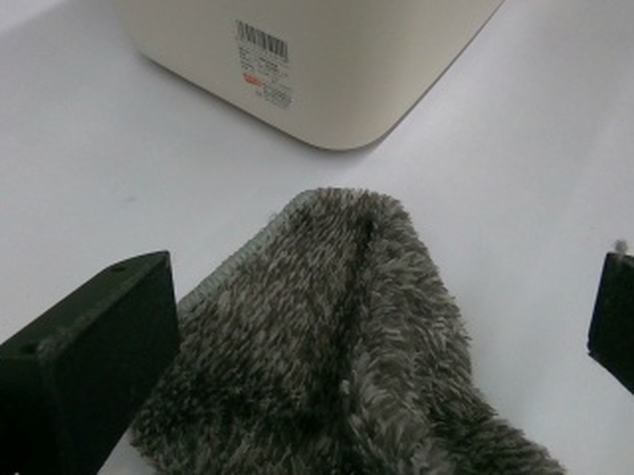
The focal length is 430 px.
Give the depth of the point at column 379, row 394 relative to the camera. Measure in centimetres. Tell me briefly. Close to 9.4 centimetres.
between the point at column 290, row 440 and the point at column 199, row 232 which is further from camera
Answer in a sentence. The point at column 199, row 232 is the more distant one.
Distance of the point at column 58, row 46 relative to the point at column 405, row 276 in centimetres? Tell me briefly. 25.9 centimetres
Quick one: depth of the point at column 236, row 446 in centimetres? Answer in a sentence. It's about 12.5 centimetres away.
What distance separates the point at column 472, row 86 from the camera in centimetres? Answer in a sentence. It's 24.7 centimetres away.
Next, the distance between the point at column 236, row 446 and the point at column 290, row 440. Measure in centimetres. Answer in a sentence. They're about 1.5 centimetres apart.
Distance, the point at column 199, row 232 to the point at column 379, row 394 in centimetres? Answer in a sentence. The distance is about 12.5 centimetres.
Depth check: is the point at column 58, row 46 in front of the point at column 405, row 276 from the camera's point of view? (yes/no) No
